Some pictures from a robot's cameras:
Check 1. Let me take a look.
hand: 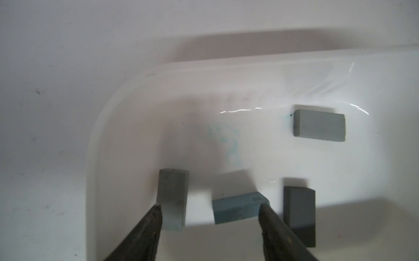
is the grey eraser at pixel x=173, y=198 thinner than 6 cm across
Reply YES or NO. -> YES.
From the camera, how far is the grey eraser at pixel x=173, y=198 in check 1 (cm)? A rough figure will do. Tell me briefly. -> Maybe 12 cm.
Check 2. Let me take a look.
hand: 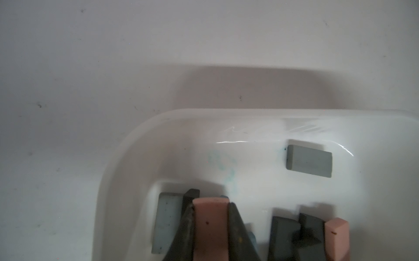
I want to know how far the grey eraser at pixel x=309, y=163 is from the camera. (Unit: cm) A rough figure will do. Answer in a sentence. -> I'd say 15 cm.
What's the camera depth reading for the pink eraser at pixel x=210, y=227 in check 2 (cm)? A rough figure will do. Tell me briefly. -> 8 cm from the camera.
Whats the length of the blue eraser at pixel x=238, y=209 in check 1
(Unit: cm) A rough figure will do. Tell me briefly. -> close to 5 cm
